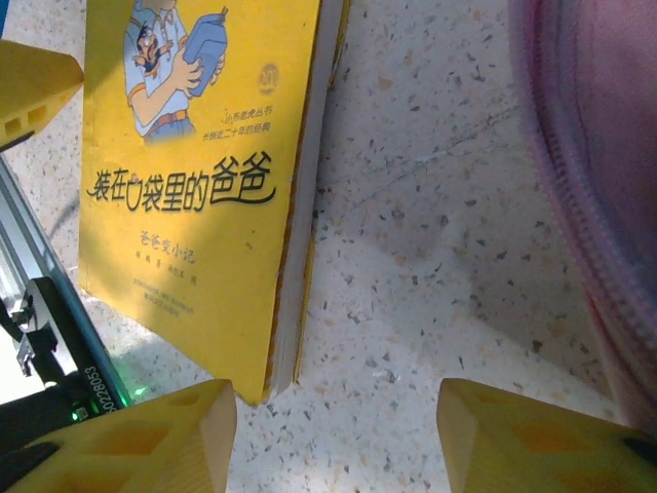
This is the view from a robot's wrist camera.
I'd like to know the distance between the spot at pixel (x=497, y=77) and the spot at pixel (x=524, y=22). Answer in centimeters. 1.4 centimeters.
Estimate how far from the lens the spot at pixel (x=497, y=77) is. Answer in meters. 0.104 meters.
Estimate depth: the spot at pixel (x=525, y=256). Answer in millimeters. 104 millimeters.
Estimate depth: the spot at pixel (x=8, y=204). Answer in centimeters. 29.6 centimeters.
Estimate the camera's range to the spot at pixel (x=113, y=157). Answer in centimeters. 18.8 centimeters.
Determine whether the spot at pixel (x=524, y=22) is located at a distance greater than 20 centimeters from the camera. No.
